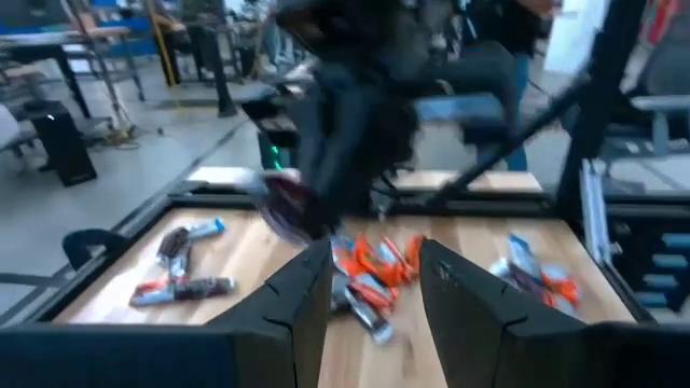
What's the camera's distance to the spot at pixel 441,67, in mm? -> Maybe 186 mm.
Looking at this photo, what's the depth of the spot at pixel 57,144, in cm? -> Its depth is about 272.5 cm.
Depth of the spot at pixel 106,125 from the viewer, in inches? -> About 151.1 in from the camera.
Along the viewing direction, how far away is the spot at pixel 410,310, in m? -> Roughly 0.440 m.
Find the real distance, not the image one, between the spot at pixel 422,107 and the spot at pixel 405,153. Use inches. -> About 1.1 in.
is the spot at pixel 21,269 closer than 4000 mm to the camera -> yes
